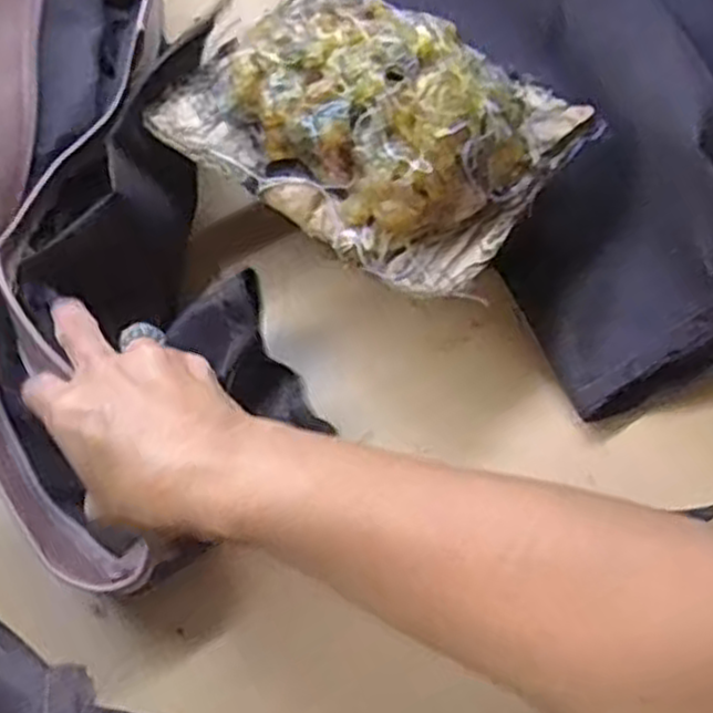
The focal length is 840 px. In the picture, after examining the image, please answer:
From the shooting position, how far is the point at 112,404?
1.036 ft

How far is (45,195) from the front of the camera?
0.416 meters

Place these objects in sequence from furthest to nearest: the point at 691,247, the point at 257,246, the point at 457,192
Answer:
the point at 257,246, the point at 691,247, the point at 457,192

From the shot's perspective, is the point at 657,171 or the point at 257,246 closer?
the point at 657,171

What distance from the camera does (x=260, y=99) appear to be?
357mm

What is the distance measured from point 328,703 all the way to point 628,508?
0.164 meters

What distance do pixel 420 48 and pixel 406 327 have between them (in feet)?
0.471

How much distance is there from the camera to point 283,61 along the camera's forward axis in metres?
0.347

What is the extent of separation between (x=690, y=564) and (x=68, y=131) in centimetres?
36.8

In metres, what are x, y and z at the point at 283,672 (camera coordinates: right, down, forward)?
(-0.031, 0.135, 0.355)

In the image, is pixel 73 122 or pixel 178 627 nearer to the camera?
pixel 178 627

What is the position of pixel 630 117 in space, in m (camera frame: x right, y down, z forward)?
(0.121, -0.106, 0.386)

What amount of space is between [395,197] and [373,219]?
0.014m

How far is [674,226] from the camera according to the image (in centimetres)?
38.8

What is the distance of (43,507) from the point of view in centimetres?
37.4

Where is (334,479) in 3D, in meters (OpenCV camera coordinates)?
(-0.007, 0.041, 0.279)

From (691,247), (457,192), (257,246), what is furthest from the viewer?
(257,246)

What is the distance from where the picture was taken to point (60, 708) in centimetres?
24.7

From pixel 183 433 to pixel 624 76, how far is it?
0.816 feet

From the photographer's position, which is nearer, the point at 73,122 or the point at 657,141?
the point at 657,141

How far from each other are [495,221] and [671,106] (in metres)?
0.090

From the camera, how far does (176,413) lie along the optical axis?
1.019ft

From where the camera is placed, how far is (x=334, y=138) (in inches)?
13.44
